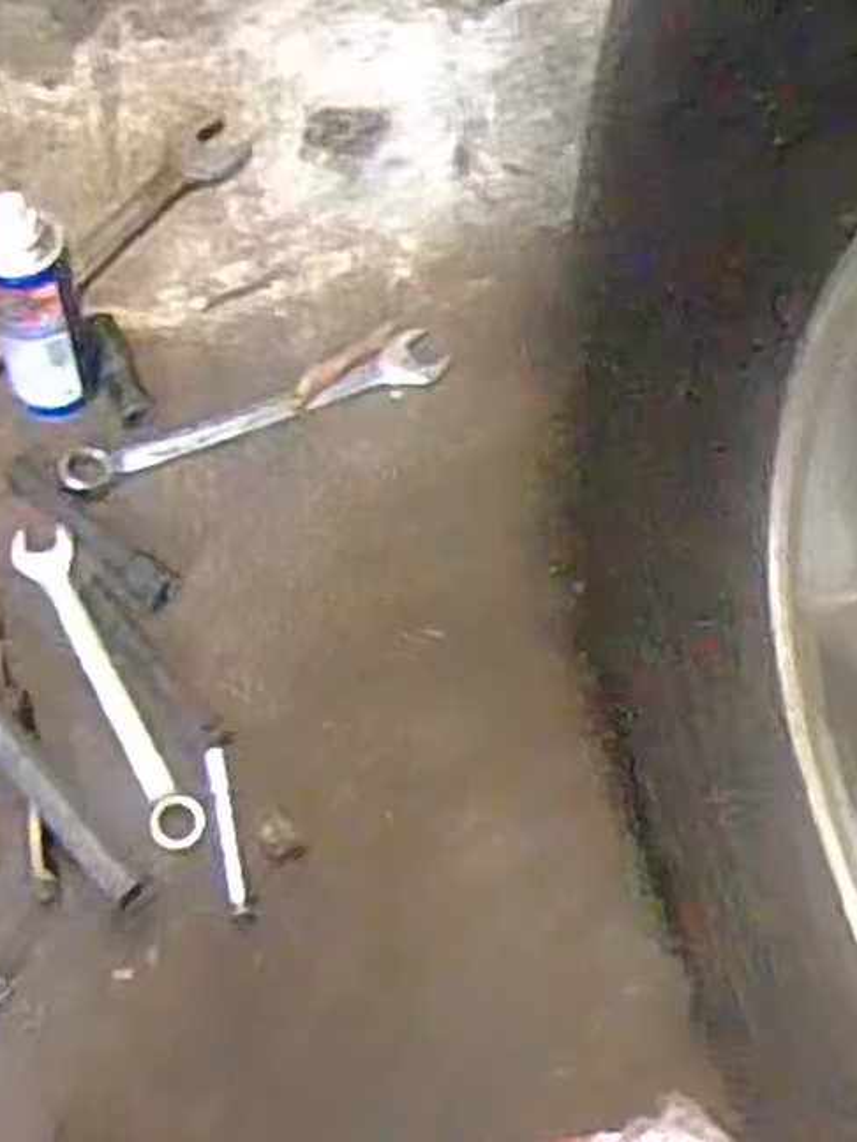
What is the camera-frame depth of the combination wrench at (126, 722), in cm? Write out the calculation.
Edge pixels: (28, 527), (189, 849)
Physical size parallel to the image plane ≈ 19.9 cm
Size in the image = √((189 − 28)² + (849 − 527)²) = 360 px
Focal length ≈ 1410 px
Depth = focal length × physical size ÷ size in the image = 1410 × 19.9 ÷ 360 = 77.9 cm
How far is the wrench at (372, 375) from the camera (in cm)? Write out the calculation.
Edge pixels: (56, 477), (441, 350)
Physical size parallel to the image plane ≈ 25.3 cm
Size in the image = √((441 − 56)² + (477 − 350)²) = 405 px
Depth = focal length × physical size ÷ size in the image = 1410 × 25.3 ÷ 405 = 88.1 cm
